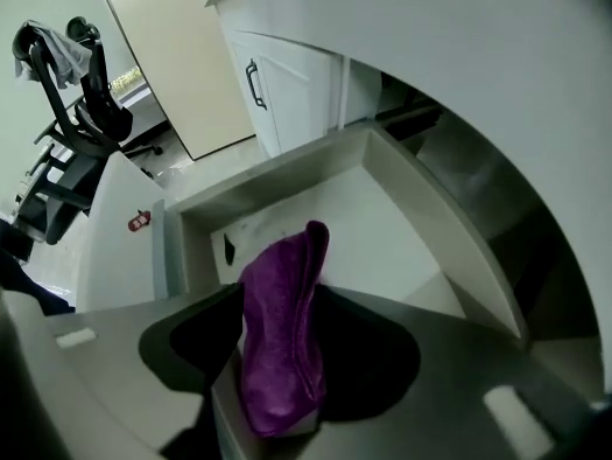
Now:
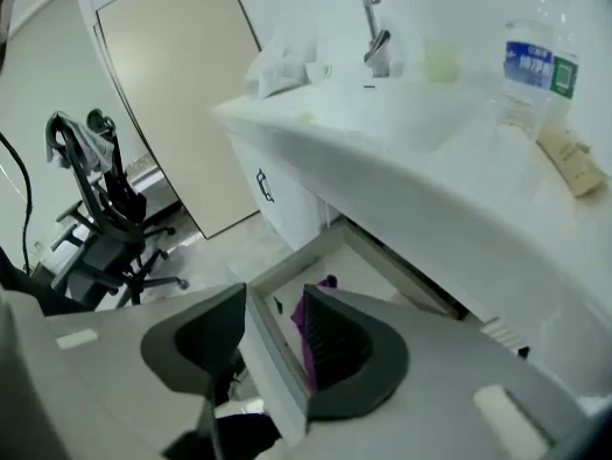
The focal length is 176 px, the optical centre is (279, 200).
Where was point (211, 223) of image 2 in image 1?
[199, 144]
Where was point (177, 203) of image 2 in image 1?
[166, 123]
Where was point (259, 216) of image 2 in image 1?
[254, 140]
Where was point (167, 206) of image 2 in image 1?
[155, 125]
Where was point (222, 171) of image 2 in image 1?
[215, 80]
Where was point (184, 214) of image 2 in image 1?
[173, 134]
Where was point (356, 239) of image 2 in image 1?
[388, 160]
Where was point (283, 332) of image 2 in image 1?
hidden
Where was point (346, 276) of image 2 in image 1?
[357, 223]
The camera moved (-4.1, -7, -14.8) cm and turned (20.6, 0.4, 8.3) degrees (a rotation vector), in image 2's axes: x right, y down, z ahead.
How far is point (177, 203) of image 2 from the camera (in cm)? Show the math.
Match in image 1: (166, 123)
Lens distortion: too large to triangulate
Depth by eye ~ 169.6 cm
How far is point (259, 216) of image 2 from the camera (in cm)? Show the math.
Match in image 1: (254, 140)
Lens distortion: small
Without the rotation = (254, 140) rotated by (-20.6, -0.4, -8.3) degrees = (250, 209)
Shift in x = 250 - 259 = -9 px, too small to triangulate
Depth by eye ~ 130.0 cm
